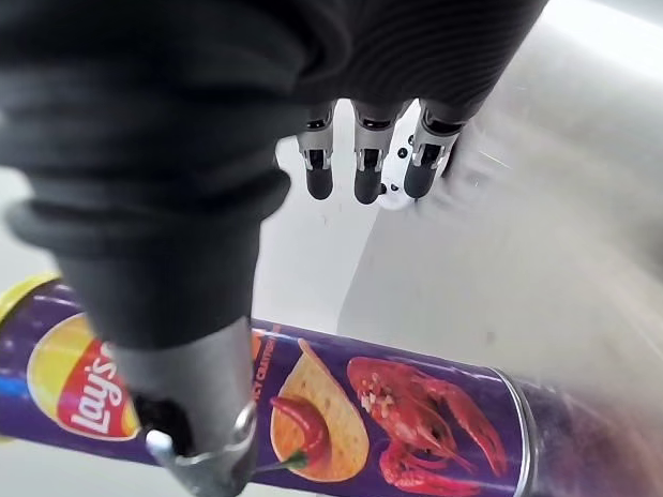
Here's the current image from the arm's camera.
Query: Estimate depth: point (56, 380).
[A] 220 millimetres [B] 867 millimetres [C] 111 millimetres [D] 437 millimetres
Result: C
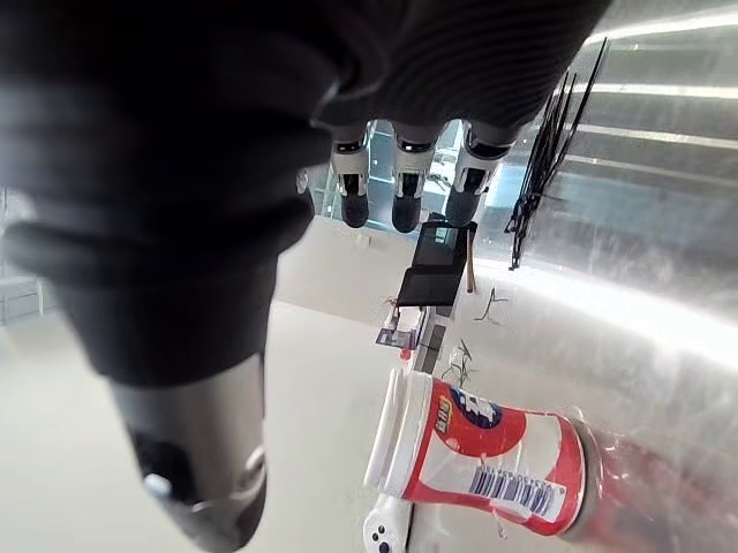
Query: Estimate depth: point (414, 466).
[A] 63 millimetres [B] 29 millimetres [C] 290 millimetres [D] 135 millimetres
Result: D
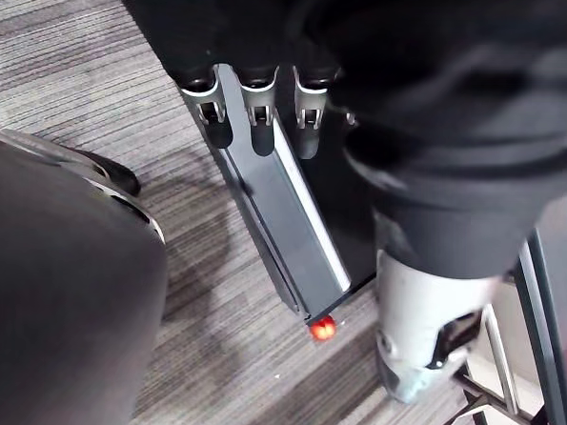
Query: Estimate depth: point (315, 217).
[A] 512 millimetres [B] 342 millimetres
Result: A
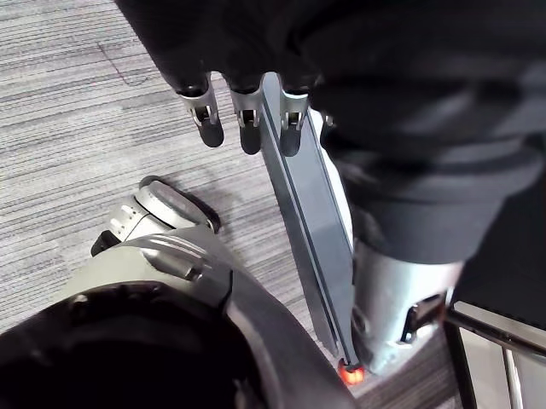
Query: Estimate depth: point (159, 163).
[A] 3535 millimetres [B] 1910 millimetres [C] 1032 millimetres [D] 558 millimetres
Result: D
